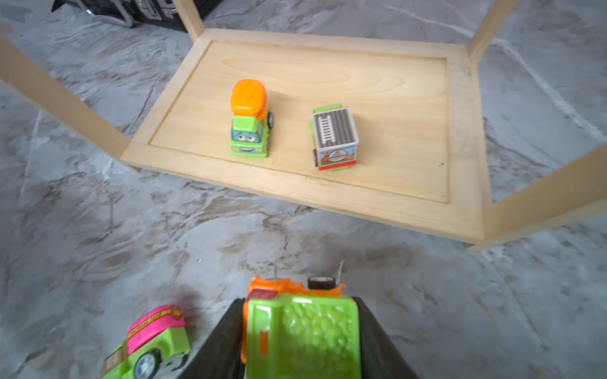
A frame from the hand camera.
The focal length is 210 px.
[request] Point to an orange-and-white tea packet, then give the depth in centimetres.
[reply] There isn't an orange-and-white tea packet in this view.
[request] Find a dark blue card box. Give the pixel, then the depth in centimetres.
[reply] I can't answer that: there isn't a dark blue card box in the photo.
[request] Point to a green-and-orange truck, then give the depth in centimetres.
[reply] x=300, y=330, 7.1 cm
